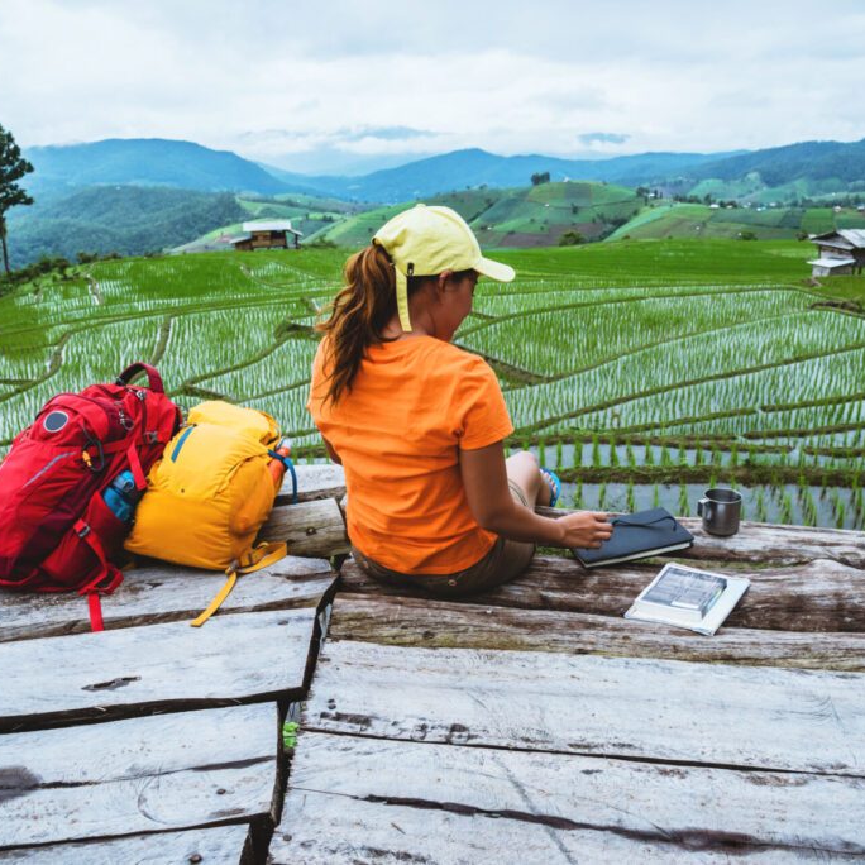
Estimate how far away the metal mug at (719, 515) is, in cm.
285.5
